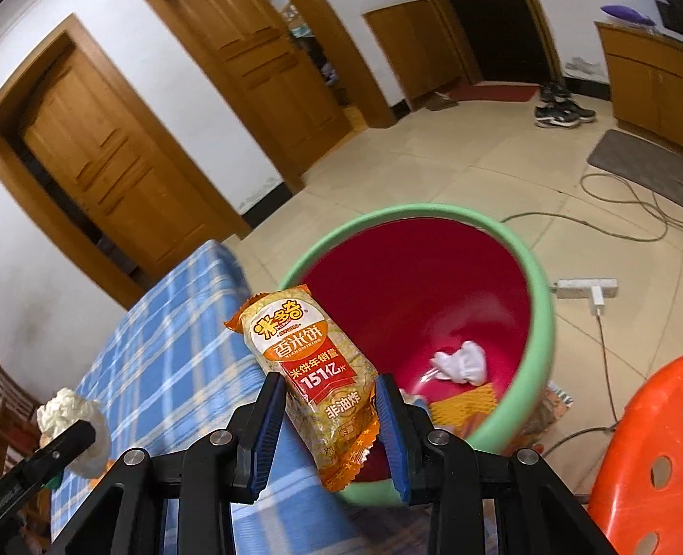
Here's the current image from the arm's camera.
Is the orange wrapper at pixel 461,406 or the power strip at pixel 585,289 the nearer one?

The orange wrapper is the nearer one.

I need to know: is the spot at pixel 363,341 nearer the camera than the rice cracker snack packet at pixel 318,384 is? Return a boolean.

false

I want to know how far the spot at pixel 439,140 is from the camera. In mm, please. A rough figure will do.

I'd estimate 1544 mm.

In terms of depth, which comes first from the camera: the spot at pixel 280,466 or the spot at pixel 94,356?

The spot at pixel 280,466 is nearer.

